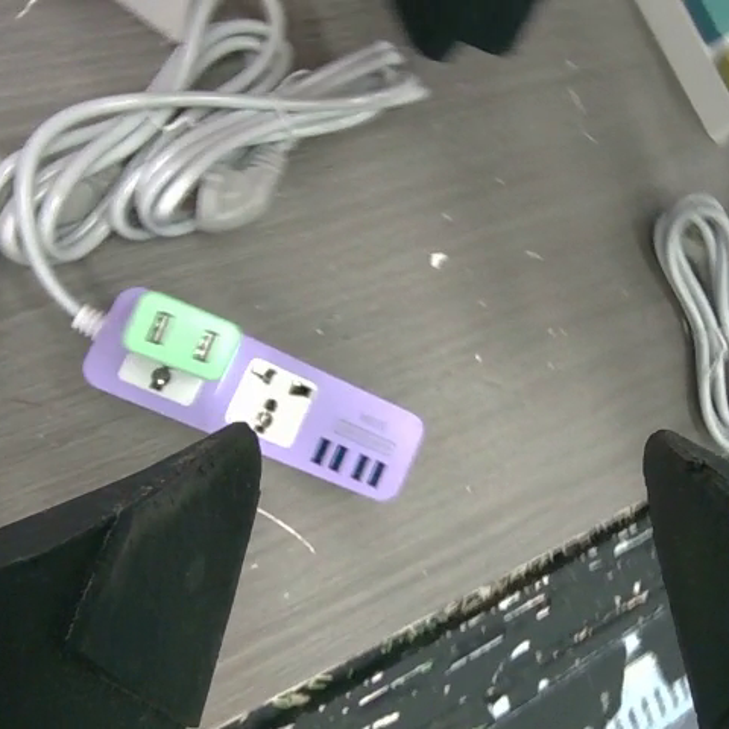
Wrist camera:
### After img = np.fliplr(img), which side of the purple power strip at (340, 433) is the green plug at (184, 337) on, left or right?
right

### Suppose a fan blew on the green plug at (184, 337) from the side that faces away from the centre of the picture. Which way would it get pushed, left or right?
right

